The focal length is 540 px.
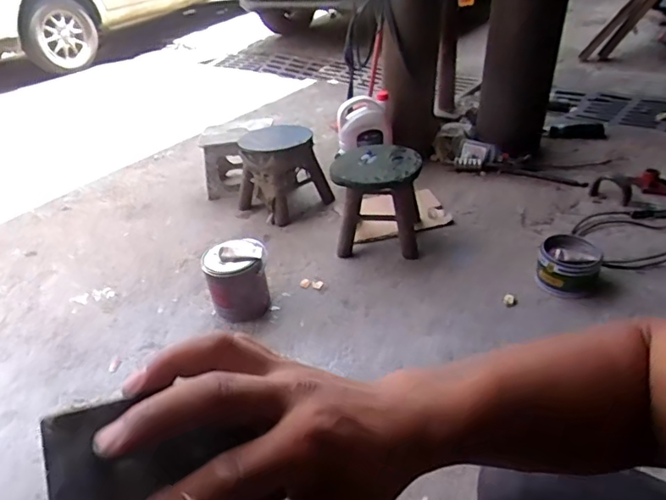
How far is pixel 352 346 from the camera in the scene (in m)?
1.341

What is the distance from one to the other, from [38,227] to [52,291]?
52.1 cm

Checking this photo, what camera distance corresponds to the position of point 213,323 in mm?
1475

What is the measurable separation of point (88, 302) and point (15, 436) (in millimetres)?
449

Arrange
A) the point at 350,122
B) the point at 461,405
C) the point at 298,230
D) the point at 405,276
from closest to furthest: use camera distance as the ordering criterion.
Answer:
the point at 461,405 < the point at 405,276 < the point at 298,230 < the point at 350,122

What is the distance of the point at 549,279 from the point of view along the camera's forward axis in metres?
1.403

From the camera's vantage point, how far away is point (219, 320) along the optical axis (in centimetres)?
143.7

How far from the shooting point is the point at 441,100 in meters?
2.361

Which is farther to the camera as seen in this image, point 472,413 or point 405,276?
point 405,276

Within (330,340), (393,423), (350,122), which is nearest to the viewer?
(393,423)

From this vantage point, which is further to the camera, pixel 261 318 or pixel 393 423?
pixel 261 318

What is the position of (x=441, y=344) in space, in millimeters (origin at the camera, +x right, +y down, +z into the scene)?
(266, 231, 1319)

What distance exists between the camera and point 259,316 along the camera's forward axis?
1.435 metres

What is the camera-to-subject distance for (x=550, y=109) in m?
2.660

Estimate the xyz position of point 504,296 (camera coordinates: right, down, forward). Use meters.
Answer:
(0.452, 0.122, 1.420)

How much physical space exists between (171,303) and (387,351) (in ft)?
2.074

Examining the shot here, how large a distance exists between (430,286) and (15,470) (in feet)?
3.431

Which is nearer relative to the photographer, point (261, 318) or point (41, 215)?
point (261, 318)

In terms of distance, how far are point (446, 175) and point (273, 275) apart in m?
0.858

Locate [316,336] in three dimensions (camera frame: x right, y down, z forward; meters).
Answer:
(-0.042, 0.219, 1.374)

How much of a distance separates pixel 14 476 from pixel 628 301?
4.966 ft

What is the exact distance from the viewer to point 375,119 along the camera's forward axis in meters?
2.096

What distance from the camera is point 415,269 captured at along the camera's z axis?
1.573m
